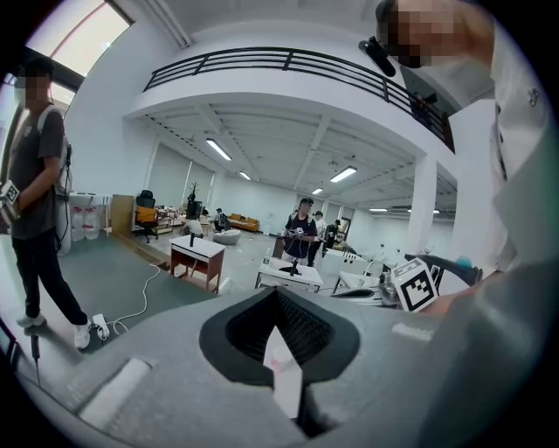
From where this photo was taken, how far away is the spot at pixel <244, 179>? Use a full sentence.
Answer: The z-distance from the camera to the spot at pixel <244, 179> is 535 centimeters.
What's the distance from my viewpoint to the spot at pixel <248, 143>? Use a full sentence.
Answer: The range from the camera to the spot at pixel <248, 143> is 306 centimeters.
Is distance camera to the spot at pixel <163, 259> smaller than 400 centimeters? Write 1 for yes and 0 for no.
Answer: 1
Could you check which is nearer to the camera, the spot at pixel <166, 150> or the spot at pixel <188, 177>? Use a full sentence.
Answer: Out of the spot at pixel <166, 150> and the spot at pixel <188, 177>, closest to the camera is the spot at pixel <166, 150>.
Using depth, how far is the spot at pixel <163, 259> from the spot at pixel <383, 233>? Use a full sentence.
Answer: The distance from the spot at pixel <163, 259> to the spot at pixel <383, 233> is 680 centimeters.
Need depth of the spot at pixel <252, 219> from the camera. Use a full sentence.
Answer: The photo places the spot at pixel <252, 219> at a depth of 542 centimeters.
